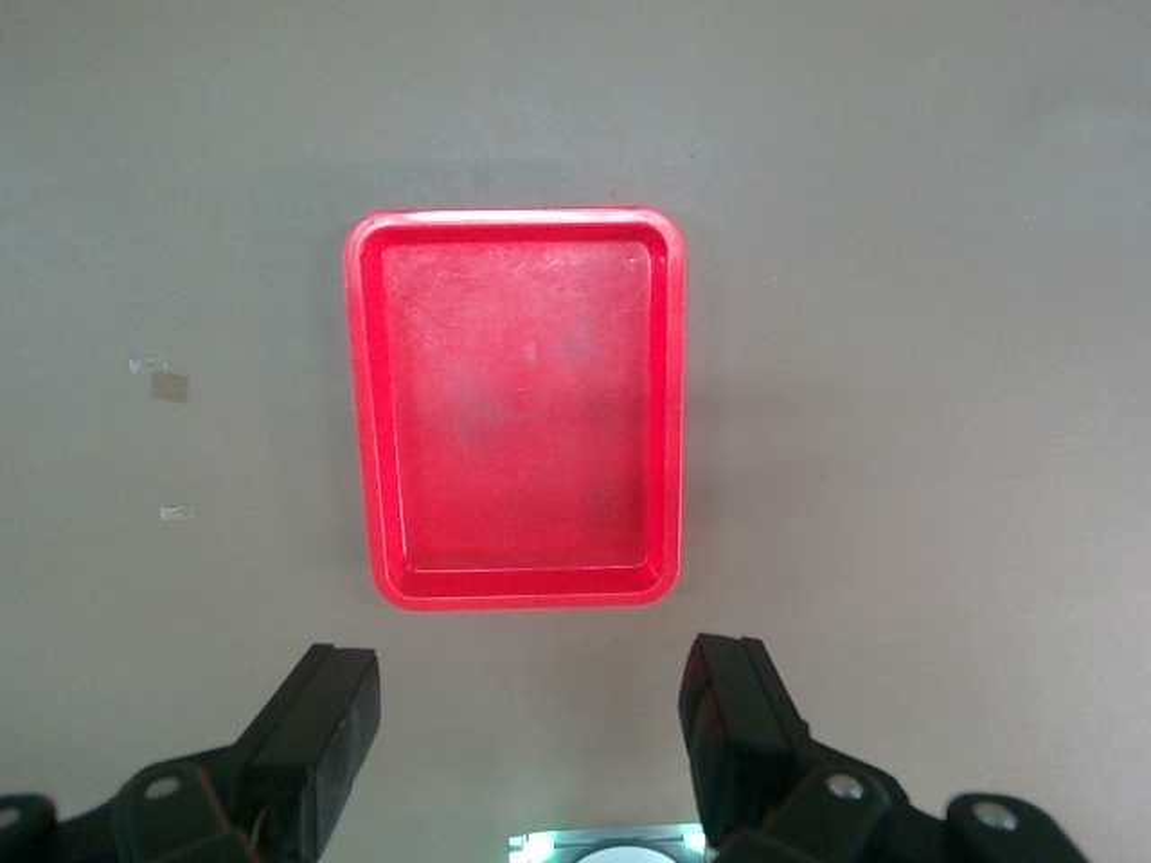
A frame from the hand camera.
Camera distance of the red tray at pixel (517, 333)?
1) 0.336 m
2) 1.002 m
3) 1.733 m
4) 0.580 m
4
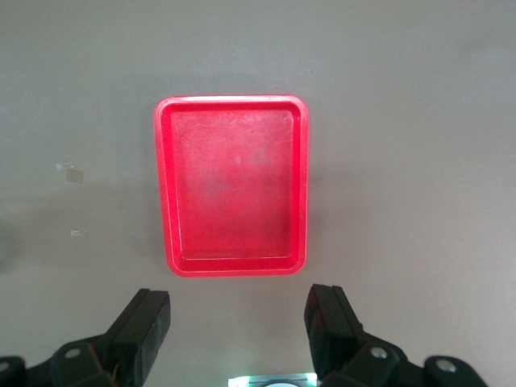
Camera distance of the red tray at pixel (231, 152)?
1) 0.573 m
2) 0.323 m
1
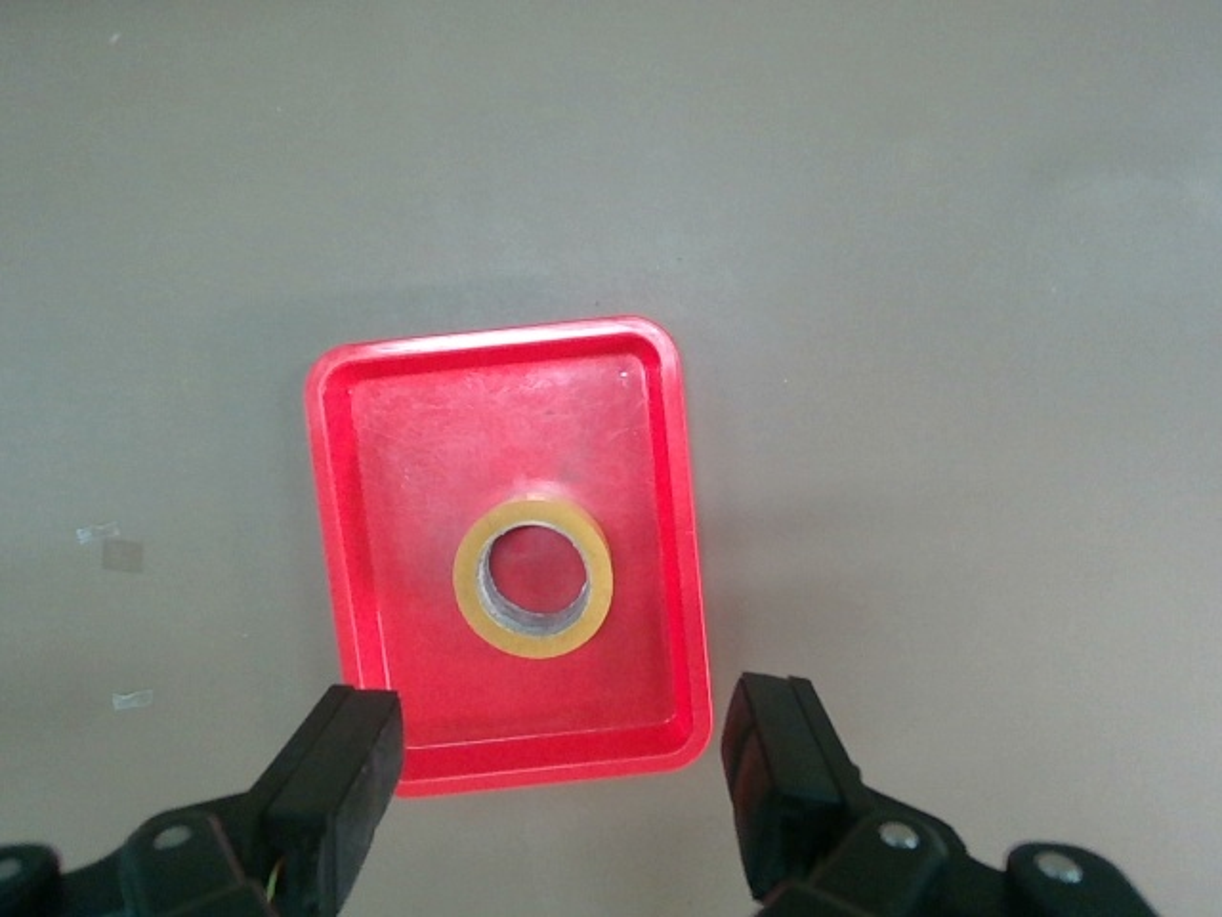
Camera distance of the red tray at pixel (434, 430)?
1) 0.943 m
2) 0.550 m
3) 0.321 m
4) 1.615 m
2
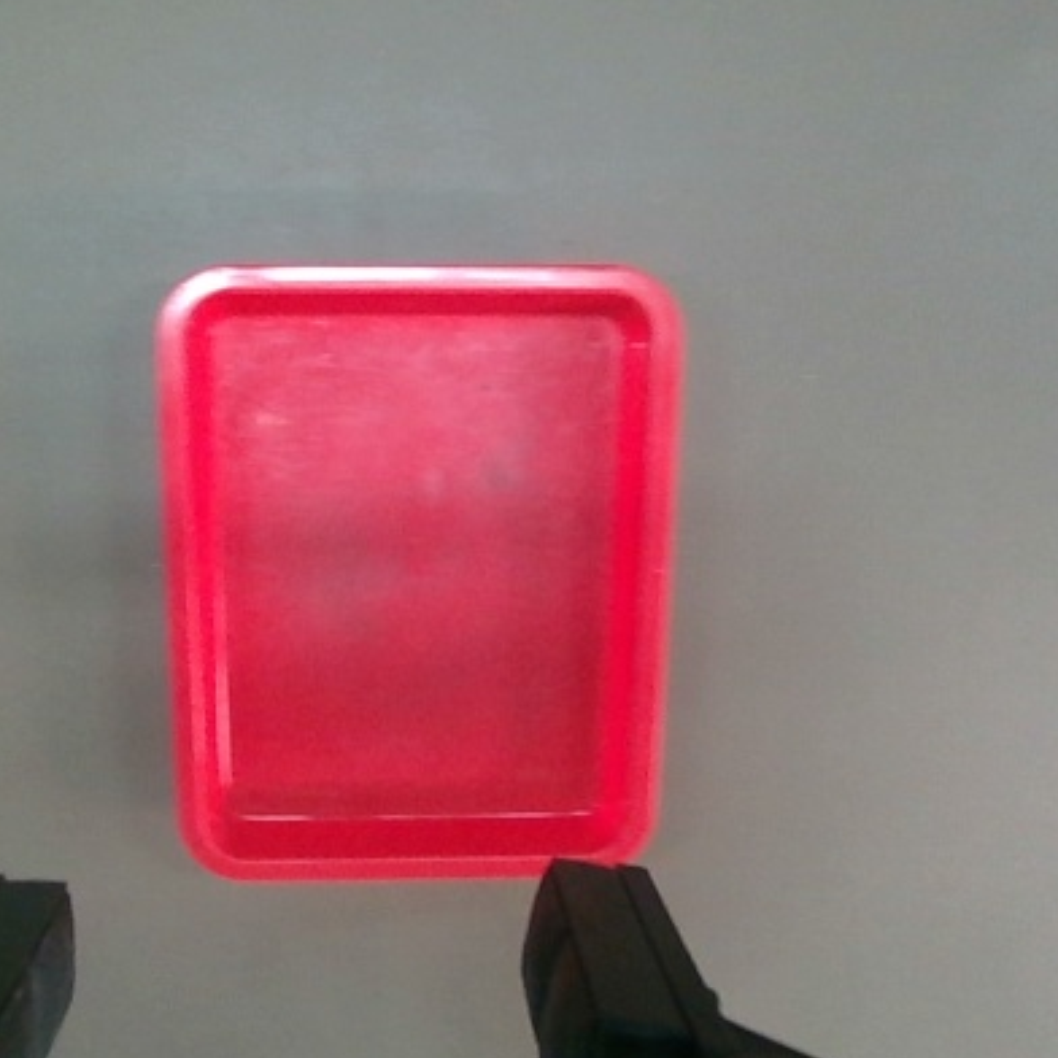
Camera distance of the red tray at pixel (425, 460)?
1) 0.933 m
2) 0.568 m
2
